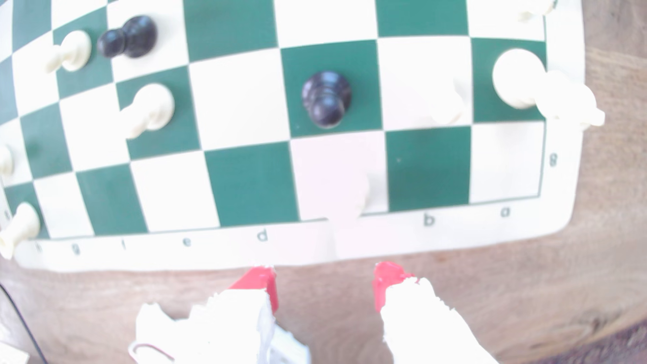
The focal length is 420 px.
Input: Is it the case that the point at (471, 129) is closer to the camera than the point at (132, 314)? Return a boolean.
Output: true
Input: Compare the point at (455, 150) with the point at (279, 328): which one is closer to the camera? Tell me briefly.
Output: Should be the point at (455, 150).
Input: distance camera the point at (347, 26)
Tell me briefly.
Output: Roughly 14.4 cm from the viewpoint.
